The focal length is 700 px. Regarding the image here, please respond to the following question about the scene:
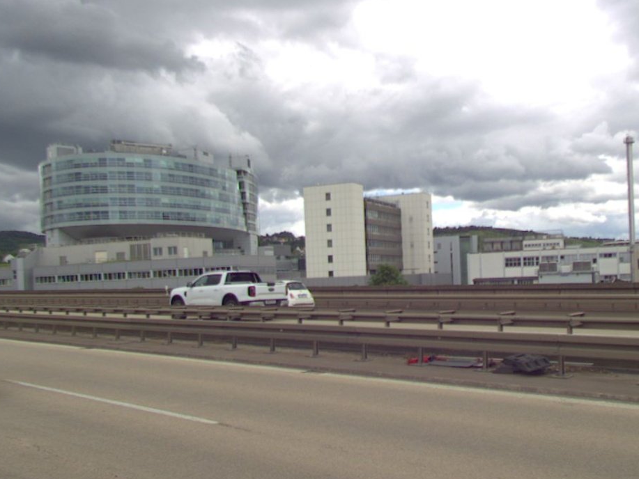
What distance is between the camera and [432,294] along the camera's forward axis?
30.7 m

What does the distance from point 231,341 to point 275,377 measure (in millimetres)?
5642

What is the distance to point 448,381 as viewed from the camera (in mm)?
10162

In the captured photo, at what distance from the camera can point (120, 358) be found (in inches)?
599

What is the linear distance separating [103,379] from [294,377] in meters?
3.16

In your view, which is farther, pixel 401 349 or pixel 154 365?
pixel 154 365

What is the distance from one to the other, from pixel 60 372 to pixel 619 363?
9496mm

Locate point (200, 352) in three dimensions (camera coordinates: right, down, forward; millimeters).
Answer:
(-2576, 2408, 15355)

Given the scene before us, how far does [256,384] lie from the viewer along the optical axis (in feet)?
34.7

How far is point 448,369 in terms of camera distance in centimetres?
1093

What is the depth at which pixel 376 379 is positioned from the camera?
10700 mm

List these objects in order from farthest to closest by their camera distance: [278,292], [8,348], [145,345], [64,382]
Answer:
[278,292] > [8,348] > [145,345] > [64,382]

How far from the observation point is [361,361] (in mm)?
12494

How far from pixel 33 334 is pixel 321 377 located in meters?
14.7

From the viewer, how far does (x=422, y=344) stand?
1124 centimetres

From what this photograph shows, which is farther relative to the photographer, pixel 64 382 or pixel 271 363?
pixel 271 363

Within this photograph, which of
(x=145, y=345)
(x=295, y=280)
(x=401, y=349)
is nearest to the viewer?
(x=401, y=349)

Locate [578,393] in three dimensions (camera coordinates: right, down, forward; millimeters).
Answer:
(3364, 1941, 8668)

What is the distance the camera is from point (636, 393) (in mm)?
8233

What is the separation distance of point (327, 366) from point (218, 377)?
6.30 feet

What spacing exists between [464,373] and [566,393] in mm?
1943

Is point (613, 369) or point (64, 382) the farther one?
point (64, 382)

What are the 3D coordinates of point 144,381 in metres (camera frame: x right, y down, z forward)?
(-2.74, 2.20, 11.16)
